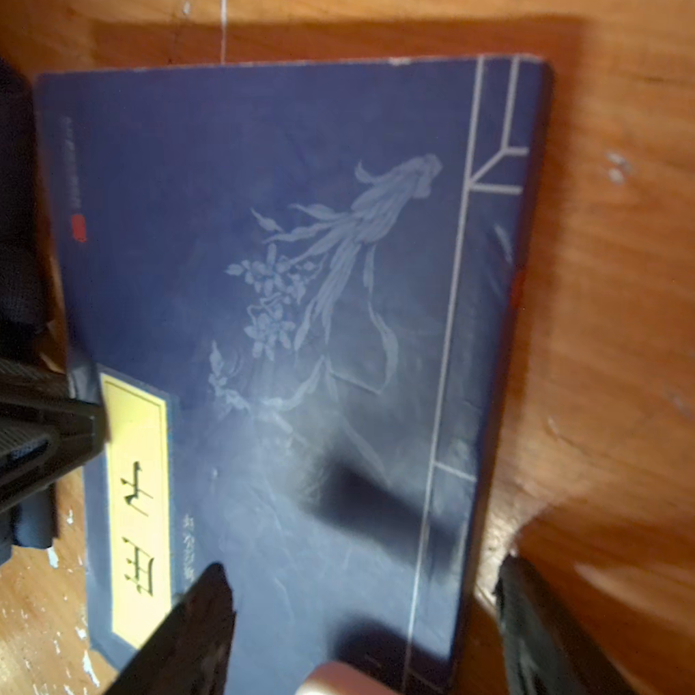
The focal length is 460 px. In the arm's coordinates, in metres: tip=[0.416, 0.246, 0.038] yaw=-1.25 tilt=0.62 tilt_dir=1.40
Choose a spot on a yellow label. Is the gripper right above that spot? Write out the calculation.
Yellow label: at (138, 413)
Going straight down, the gripper lands at: (380, 559)
Error right in the picture ≈ -0.079 m
Error up in the picture ≈ 0.017 m
Picture right, in the arm's axes = (cos(yaw), sin(yaw)) = (cos(-1.25), sin(-1.25)) = (0.315, -0.949)
Picture up, in the arm's axes = (-sin(yaw), cos(yaw)) = (0.949, 0.315)
Move = error right × picture right + error up × picture up = -0.079 × (0.315, -0.949) + 0.017 × (0.949, 0.315) = (-0.009, 0.080) m
New position = tip + move = (0.416, 0.246) + (-0.009, 0.080) = (0.407, 0.326) m
Distance to move = √((-0.009)² + 0.080²) = 0.081 m
Lined up (within 0.02 m)? 0.081 ≥ 0.02, so no
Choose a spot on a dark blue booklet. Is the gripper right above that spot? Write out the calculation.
Dark blue booklet: at (289, 214)
Going straight down, the gripper lands at: (380, 559)
Error right in the picture ≈ -0.021 m
Error up in the picture ≈ 0.070 m
Picture right, in the arm's axes = (cos(yaw), sin(yaw)) = (cos(-1.25), sin(-1.25)) = (0.315, -0.949)
Picture up, in the arm's axes = (-sin(yaw), cos(yaw)) = (0.949, 0.315)
Move = error right × picture right + error up × picture up = -0.021 × (0.315, -0.949) + 0.070 × (0.949, 0.315) = (0.060, 0.042) m
New position = tip + move = (0.416, 0.246) + (0.060, 0.042) = (0.476, 0.288) m
Distance to move = √(0.060² + 0.042²) = 0.073 m
Lined up (within 0.02 m)? 0.073 ≥ 0.02, so no
